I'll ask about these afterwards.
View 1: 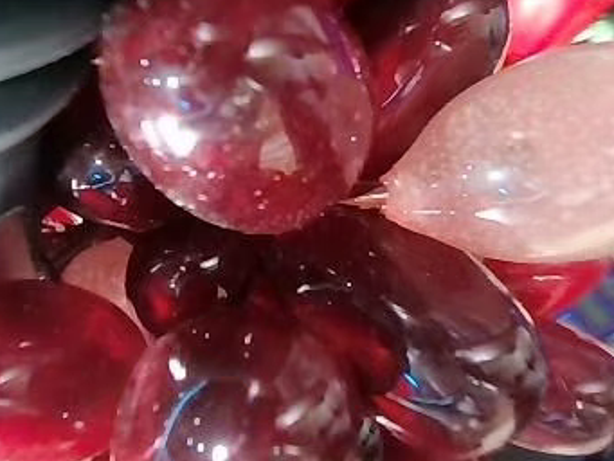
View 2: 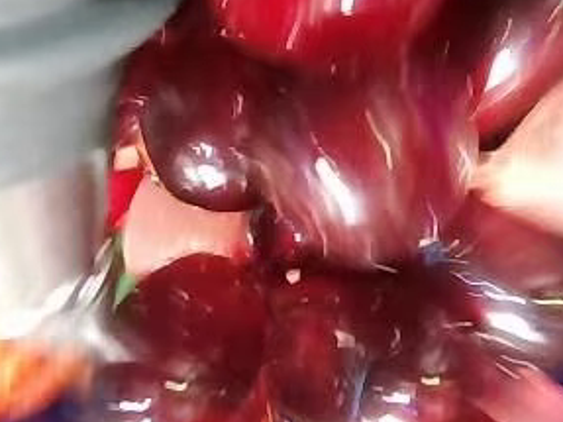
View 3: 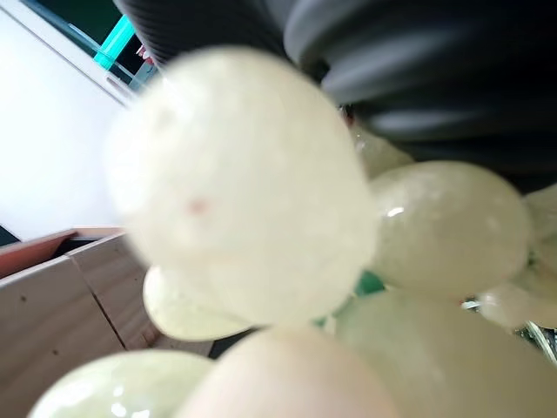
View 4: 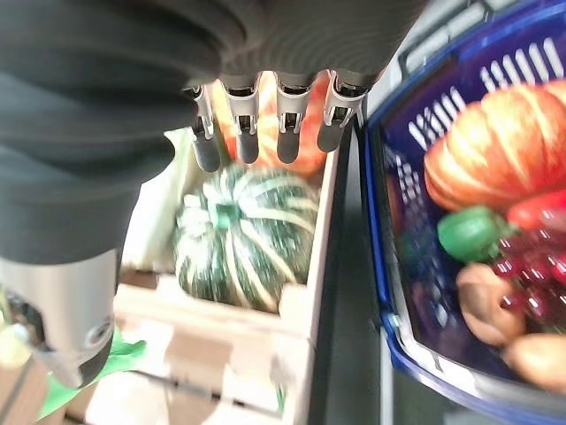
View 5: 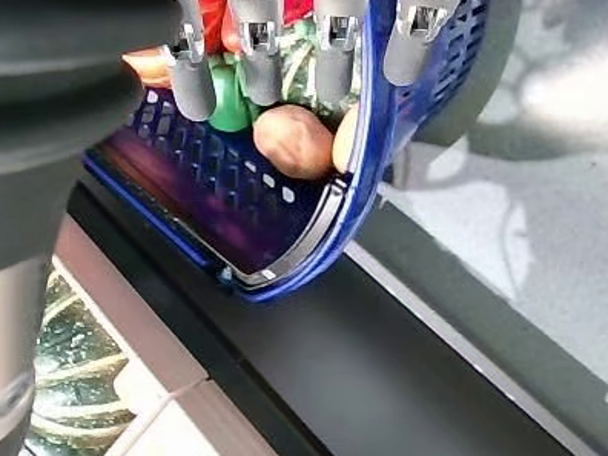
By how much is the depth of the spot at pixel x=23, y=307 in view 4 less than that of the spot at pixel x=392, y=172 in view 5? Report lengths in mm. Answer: 688
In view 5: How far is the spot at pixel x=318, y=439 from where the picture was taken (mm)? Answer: 419
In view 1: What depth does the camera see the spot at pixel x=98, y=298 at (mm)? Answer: 78
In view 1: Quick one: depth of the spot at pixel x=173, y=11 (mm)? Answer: 59
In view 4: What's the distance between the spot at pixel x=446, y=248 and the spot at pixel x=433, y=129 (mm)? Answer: 203
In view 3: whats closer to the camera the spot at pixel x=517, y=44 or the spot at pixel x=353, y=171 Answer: spot at pixel x=517, y=44
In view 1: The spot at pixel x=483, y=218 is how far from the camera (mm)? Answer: 77
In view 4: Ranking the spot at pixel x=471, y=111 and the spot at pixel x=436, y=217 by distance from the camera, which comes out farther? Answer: spot at pixel x=436, y=217
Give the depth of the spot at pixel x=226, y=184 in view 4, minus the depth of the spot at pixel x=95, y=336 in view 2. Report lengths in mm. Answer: 282
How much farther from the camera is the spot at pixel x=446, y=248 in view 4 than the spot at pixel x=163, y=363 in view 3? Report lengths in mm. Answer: 377
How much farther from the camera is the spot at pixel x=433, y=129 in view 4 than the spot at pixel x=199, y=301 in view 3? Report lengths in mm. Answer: 412
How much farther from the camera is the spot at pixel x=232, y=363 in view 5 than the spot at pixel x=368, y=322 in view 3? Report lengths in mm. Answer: 368
